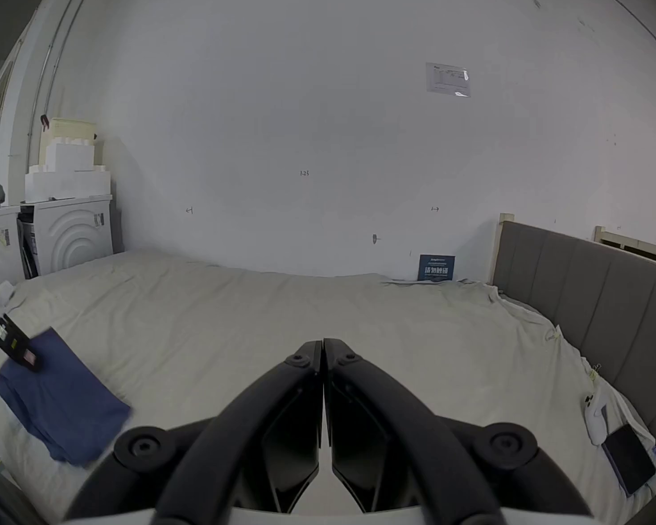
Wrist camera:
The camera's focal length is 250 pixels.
**Question:** distance from camera to the spot at pixel 410,369? Use centimeters. Round it. Number only.
**Answer:** 52

**Question:** What distance is there between the spot at pixel 139,288 and the spot at pixel 144,203? Use centimeters. Round it. Number only.
**Answer:** 77

**Question:** Checking: how far is the spot at pixel 139,288 from my camera right now? Use centimeters. Round it. Number only.
**Answer:** 80

**Question:** What's the distance from my viewpoint to the spot at pixel 148,93? Use centimeters. Round it. Number only.
**Answer:** 107

**Question:** How far away does the spot at pixel 208,65 sit from the point where this was shot? Use centimeters. Round it. Number only.
**Answer:** 100

**Question:** The spot at pixel 144,203: how much farther than the spot at pixel 405,291? Use centimeters. Round it. Number only.
**Answer:** 28

**Question:** Can you tell how far the spot at pixel 344,88 is from the camera? Use centimeters. Round it. Number only.
**Answer:** 98

